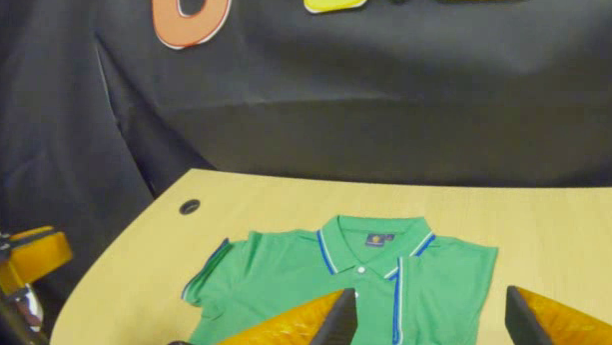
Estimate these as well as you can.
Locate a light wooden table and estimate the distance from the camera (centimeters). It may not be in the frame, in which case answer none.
x=585, y=257, 29.7 centimetres
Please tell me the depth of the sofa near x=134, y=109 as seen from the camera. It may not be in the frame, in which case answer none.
none
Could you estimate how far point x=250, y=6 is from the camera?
51.3 centimetres.
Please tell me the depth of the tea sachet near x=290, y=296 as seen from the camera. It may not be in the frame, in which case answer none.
none
